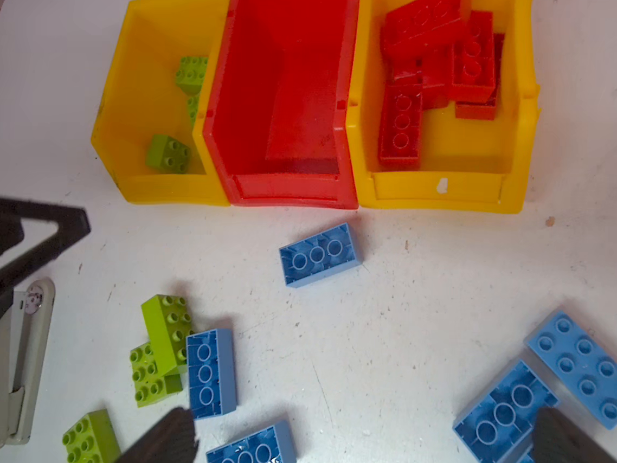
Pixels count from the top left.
Sideways move to line up with the single green brick at x=90, y=448, please. Answer: left: 23.3 cm
To aim straight at the single green brick at x=90, y=448, how far up or down in the gripper's frame should the gripper travel? Answer: down: 22.4 cm
Is the stapler sitting left or right of the fingertips? Answer: left
In gripper-forward terms, how far away is the lone blue brick at x=320, y=255 from the tips? Answer: roughly 20.3 cm
In order to align with the lone blue brick at x=320, y=255, should the arm translate left or right? Answer: left
